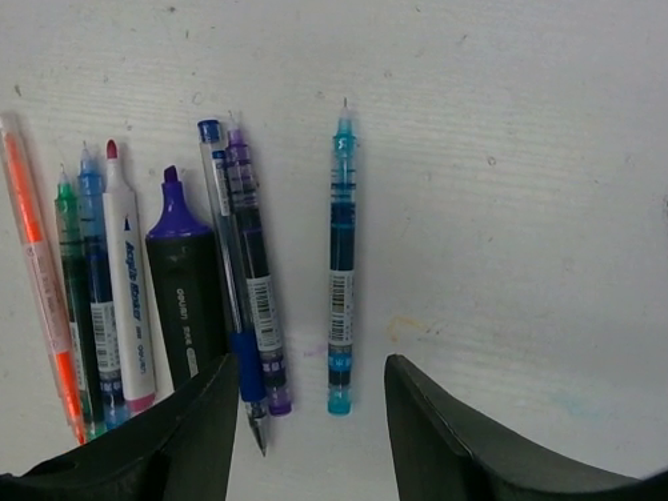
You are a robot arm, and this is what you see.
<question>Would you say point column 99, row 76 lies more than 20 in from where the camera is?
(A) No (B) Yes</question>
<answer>(A)</answer>
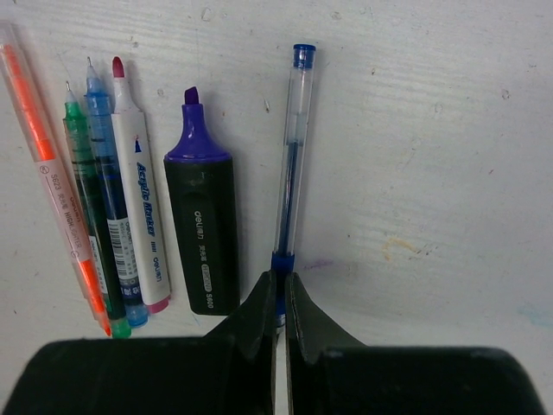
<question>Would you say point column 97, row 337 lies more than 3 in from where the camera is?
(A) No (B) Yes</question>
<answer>(B)</answer>
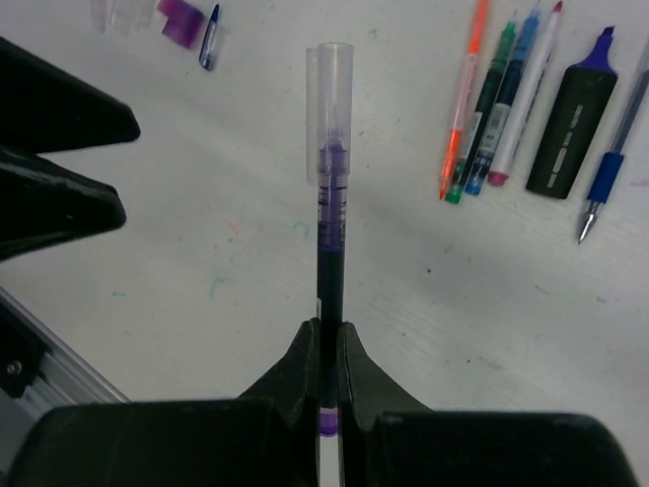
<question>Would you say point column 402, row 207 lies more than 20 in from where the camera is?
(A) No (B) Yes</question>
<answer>(A)</answer>
